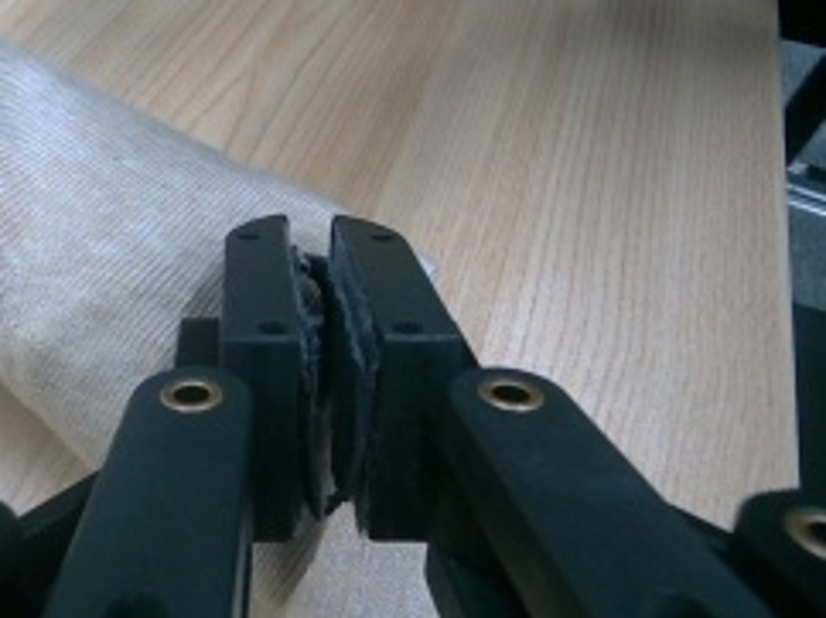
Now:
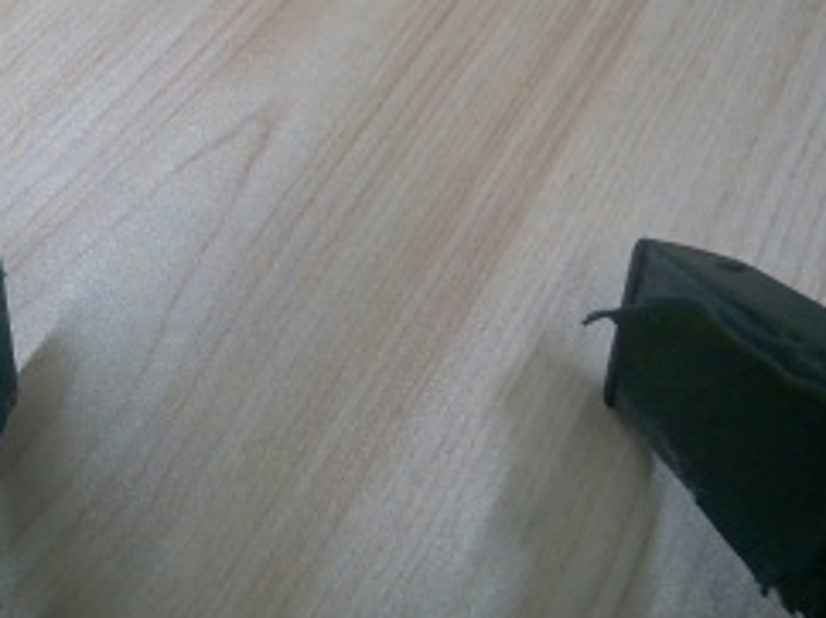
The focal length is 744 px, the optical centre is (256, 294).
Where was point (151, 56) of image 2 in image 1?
out of view
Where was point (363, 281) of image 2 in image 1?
out of view
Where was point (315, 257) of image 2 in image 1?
out of view
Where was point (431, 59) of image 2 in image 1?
out of view
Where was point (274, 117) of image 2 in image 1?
out of view
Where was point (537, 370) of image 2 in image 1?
out of view
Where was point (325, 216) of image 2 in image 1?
out of view
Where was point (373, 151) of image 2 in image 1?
out of view
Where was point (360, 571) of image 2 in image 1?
out of view
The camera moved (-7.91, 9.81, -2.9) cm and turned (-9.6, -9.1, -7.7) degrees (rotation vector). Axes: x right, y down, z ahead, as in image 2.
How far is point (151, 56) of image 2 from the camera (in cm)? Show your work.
Match in image 1: out of view, so can't triangulate
Depth ~ 12.5 cm
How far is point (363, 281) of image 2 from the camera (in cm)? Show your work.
Match in image 1: out of view, so can't triangulate
Depth ~ 10.7 cm
